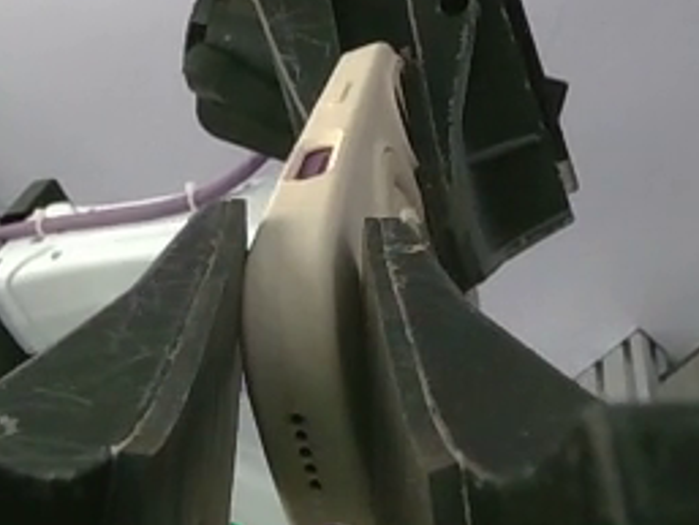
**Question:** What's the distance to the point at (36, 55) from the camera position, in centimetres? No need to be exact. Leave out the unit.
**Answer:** 82

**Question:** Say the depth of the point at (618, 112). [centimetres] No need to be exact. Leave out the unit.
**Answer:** 77

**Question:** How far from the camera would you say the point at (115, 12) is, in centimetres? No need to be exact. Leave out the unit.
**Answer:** 79

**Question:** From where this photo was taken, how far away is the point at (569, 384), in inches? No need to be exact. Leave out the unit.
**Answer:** 3

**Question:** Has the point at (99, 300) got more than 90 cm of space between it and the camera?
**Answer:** No

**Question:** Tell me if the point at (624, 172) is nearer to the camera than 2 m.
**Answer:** Yes

